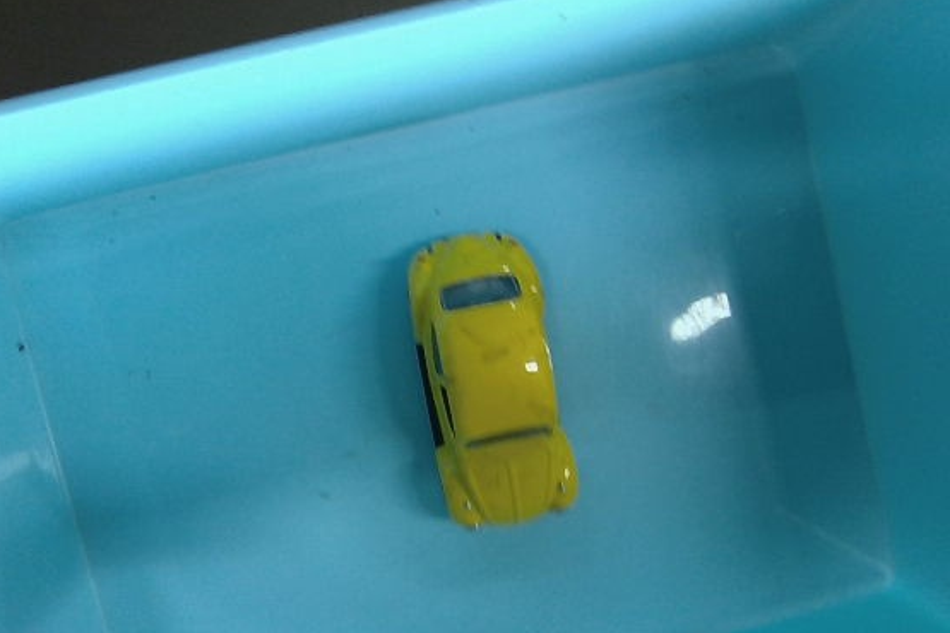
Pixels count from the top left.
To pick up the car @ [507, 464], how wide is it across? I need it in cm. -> Approximately 4.7 centimetres.
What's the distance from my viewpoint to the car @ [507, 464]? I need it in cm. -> Approximately 26.7 centimetres.
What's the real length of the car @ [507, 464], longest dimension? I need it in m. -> Maybe 0.101 metres.
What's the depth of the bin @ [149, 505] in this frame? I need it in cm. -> The bin @ [149, 505] sits about 29.0 centimetres away.
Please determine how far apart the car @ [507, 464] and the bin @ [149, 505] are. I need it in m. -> That's roughly 0.132 metres.
